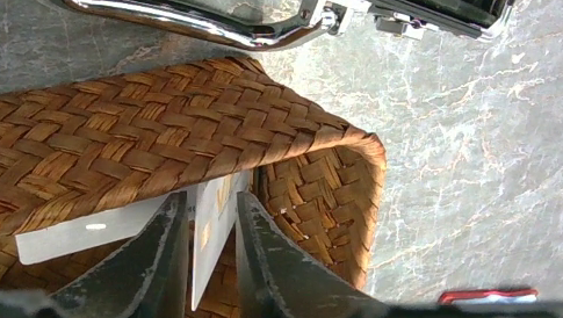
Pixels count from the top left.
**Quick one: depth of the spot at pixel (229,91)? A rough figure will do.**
The spot at pixel (229,91) has a depth from the camera of 0.18 m.

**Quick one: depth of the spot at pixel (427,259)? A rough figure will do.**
The spot at pixel (427,259) has a depth from the camera of 0.38 m.

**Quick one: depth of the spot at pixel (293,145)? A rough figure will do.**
The spot at pixel (293,145) has a depth from the camera of 0.14 m.

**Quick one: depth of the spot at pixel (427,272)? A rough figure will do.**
The spot at pixel (427,272) has a depth from the camera of 0.39 m.

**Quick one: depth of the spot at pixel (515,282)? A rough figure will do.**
The spot at pixel (515,282) has a depth from the camera of 0.49 m.

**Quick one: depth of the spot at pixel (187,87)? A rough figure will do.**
The spot at pixel (187,87) has a depth from the camera of 0.18 m.

